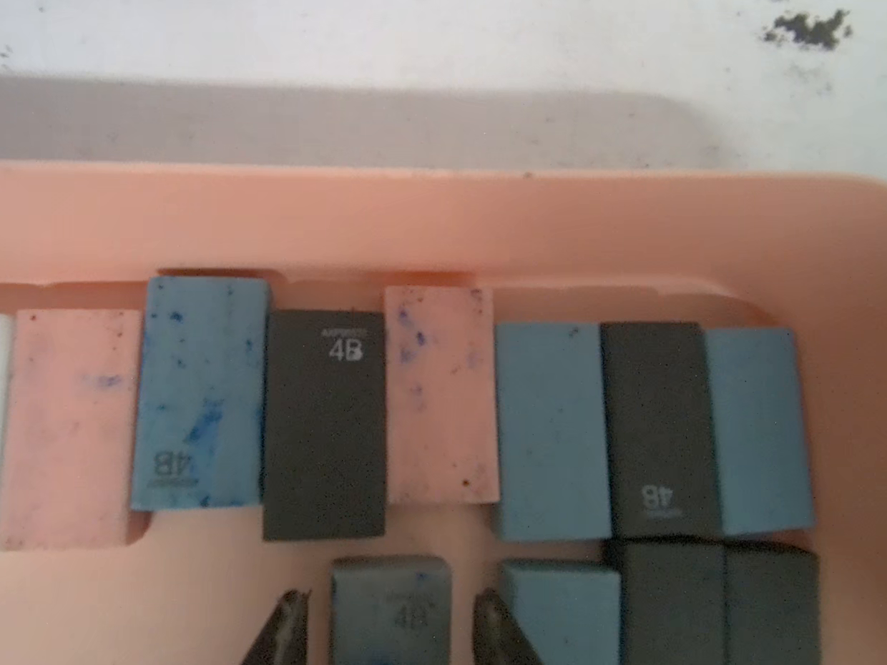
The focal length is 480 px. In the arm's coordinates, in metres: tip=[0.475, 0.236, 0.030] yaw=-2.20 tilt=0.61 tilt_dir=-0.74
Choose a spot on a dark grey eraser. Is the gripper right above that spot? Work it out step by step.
Dark grey eraser: at (391, 661)
Going straight down, the gripper lands at: (393, 617)
Offset right in the image ≈ 0.000 m
Offset up in the image ≈ -0.006 m
Image right, in the arm's axes = (cos(yaw), sin(yaw)) = (cos(-2.20), sin(-2.20)) = (-0.589, -0.808)
Image up, in the arm's axes = (-sin(yaw), cos(yaw)) = (0.808, -0.589)
Move = offset right × image right + offset up × image up = 0.000 × (-0.589, -0.808) + (-0.006) × (0.808, -0.589) = (-0.005, 0.004) m
Target = tip + move = (0.475, 0.236) + (-0.005, 0.004) = (0.470, 0.240) m
Distance to move = √((-0.005)² + 0.004²) = 0.006 m
Lined up (within 0.02 m)? 0.006 < 0.02, so yes
